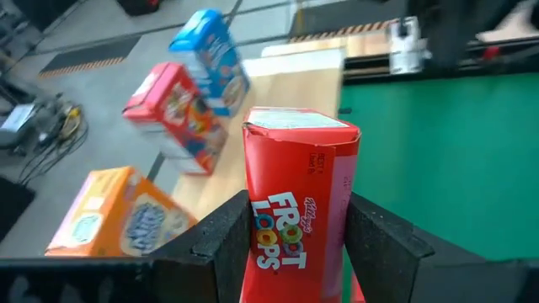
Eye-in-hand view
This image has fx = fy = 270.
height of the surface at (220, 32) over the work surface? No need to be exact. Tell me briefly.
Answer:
It's 10 inches up.
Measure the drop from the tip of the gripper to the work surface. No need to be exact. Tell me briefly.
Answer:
I'd estimate 12 inches.
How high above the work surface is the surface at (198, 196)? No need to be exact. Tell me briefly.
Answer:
It's 6 inches up.
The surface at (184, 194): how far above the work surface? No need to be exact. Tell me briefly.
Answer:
Its height is 6 inches.
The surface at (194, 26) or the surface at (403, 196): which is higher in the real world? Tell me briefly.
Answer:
The surface at (194, 26) is higher.
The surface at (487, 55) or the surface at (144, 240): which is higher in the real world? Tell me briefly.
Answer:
The surface at (144, 240) is higher.
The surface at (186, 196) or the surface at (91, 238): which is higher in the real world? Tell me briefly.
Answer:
The surface at (91, 238) is higher.
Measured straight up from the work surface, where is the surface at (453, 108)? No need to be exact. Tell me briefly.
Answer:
Its height is 0 inches.
